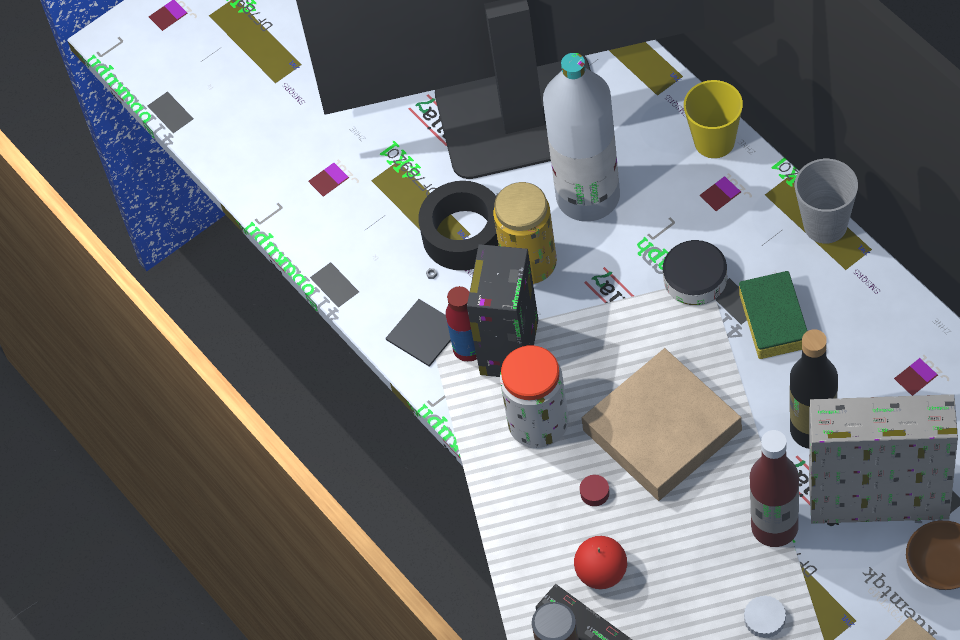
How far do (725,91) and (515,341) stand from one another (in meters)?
0.484

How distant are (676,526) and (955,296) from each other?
696mm

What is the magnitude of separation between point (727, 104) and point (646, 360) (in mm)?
388

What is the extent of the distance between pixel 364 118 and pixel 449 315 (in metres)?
0.422

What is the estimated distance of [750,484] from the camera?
354.0 cm

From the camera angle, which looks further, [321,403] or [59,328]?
[321,403]

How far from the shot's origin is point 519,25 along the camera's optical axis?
148.53 inches

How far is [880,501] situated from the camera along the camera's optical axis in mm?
3592

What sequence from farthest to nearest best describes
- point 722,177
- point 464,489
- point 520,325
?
point 464,489
point 722,177
point 520,325

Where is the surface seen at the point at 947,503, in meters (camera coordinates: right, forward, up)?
(0.583, 3.595, -0.229)

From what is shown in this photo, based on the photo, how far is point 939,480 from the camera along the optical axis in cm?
354.1

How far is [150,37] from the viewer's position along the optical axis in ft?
13.555

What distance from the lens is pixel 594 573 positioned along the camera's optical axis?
3.585 m

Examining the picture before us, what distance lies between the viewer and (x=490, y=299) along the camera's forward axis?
3.647 metres

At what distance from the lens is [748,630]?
3.583 meters

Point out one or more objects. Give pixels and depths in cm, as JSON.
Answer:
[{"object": "jar", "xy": [534, 396], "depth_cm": 362.1}]

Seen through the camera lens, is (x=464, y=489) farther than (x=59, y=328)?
Yes

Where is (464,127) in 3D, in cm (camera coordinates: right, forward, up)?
(-2.1, 399.1, 26.7)
